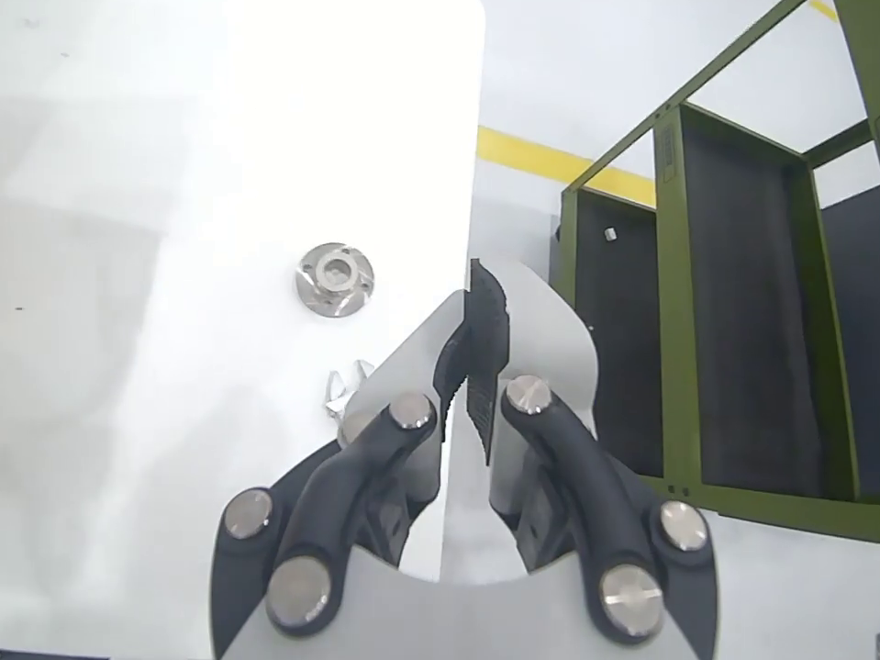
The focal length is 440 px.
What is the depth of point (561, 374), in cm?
9.4
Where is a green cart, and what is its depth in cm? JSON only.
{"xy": [823, 304], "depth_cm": 80.4}
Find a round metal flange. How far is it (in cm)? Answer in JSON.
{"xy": [334, 276], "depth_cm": 31.9}
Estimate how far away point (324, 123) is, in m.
0.359
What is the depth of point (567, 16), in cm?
142.6
